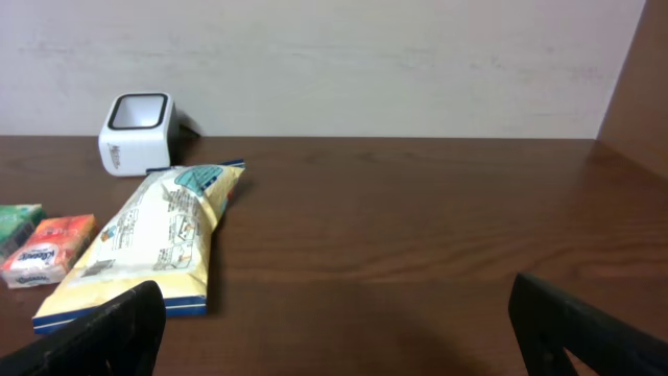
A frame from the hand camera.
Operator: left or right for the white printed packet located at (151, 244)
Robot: left
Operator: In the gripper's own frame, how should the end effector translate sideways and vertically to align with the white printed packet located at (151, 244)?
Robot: 6.4 inches to the left, 4.0 inches down
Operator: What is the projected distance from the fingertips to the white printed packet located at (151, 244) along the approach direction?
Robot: 7.1 inches
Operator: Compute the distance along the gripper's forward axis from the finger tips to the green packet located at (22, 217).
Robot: 8.9 inches
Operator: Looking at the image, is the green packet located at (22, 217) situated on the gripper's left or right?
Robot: left
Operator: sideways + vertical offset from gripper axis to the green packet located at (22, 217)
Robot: 12.5 inches to the left, 4.0 inches down
